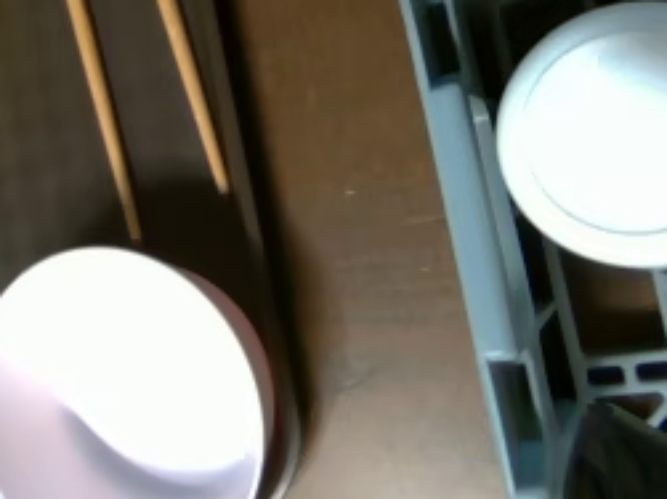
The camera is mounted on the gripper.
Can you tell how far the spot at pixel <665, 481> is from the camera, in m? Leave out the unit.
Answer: 0.092
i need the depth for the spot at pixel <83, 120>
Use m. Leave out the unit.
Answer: 0.345
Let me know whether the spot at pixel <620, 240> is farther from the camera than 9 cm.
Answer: Yes.
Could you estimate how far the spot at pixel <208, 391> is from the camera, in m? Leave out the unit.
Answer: 0.333
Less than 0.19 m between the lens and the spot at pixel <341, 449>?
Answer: No.
